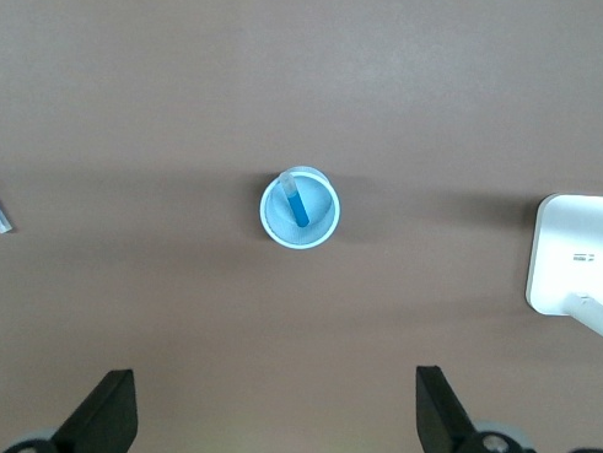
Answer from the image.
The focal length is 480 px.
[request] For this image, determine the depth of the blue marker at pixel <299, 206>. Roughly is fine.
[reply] Roughly 62 cm.
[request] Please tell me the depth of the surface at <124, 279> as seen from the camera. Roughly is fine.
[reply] Roughly 67 cm.
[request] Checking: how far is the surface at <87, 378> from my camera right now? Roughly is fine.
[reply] Roughly 71 cm.
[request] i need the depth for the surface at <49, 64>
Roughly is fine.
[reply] Roughly 60 cm.
